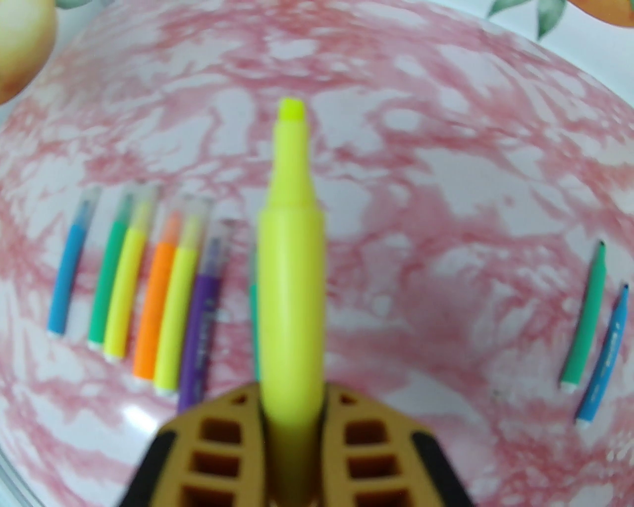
Prompt: Please report the distance between the lens and the spot at pixel (285, 308).
A: 0.7 inches
B: 0.4 inches
C: 1.5 inches
D: 3.0 inches
Response: D

Prompt: Distance of the spot at pixel (455, 227) from camera < 20 inches?
A: Yes
B: No
Response: A

Prompt: Quick one: the spot at pixel (528, 453) or the spot at pixel (223, 53), which is farther out from the camera?
A: the spot at pixel (528, 453)
B: the spot at pixel (223, 53)
Response: B

Prompt: What is the distance between the spot at pixel (528, 453) and the spot at pixel (455, 227), measured point to point?
A: 6.8 inches
B: 4.4 inches
Response: A

Prompt: The spot at pixel (334, 361) is how far from the camera?
A: 12.2 inches
B: 7.2 inches
Response: B

Prompt: How far from the camera would you say the spot at pixel (566, 253) is?
A: 14.2 inches
B: 7.1 inches
Response: B

Prompt: Calculate the distance from the spot at pixel (446, 209) to the spot at pixel (223, 53).
A: 19.5 inches
B: 10.4 inches
C: 5.5 inches
Response: B

